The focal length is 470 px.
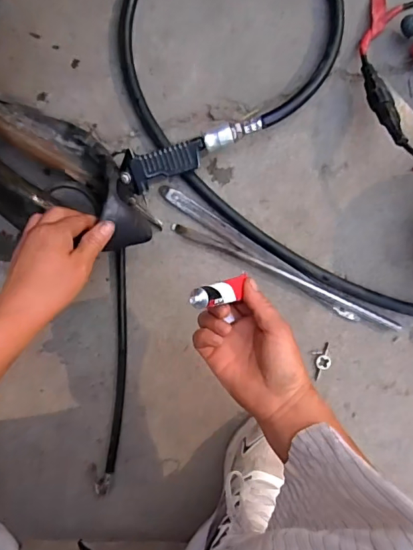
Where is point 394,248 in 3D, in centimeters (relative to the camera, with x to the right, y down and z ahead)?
(23.4, -3.3, 57.4)

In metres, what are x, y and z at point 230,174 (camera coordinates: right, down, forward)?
(0.030, -0.123, 0.578)

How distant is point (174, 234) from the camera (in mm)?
581

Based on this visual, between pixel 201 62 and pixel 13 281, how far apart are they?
0.357m

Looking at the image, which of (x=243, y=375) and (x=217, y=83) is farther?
(x=217, y=83)

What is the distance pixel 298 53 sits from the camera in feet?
1.872

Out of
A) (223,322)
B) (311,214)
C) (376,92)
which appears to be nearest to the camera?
(223,322)

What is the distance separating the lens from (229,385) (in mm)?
428

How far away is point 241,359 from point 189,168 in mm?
239

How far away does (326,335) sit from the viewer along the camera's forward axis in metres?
0.585

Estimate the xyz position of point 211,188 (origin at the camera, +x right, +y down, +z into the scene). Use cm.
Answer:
(0.7, -10.7, 57.9)

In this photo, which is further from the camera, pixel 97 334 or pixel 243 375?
pixel 97 334

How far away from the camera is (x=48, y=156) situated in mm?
536

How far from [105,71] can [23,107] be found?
0.368 feet

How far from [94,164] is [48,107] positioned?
125mm

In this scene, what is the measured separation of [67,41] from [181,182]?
22.2 centimetres

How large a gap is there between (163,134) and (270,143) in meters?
0.131

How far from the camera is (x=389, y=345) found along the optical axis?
58.2cm

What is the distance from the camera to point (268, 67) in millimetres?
574

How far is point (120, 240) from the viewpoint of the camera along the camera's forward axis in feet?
1.660

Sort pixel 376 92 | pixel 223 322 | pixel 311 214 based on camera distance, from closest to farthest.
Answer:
1. pixel 223 322
2. pixel 376 92
3. pixel 311 214

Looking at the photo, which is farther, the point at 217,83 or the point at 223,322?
the point at 217,83

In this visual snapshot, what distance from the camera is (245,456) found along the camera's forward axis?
21.43 inches
